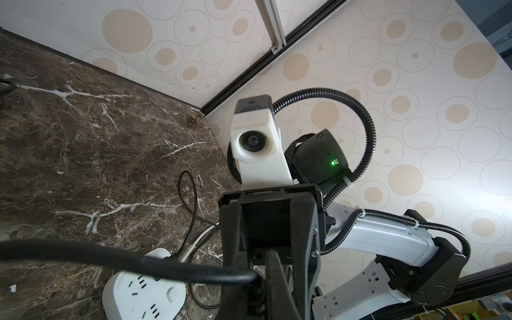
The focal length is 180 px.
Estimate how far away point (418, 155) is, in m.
0.621
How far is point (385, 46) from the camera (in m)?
0.643
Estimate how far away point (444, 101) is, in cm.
59.5
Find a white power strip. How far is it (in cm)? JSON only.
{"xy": [136, 297], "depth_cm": 23.9}
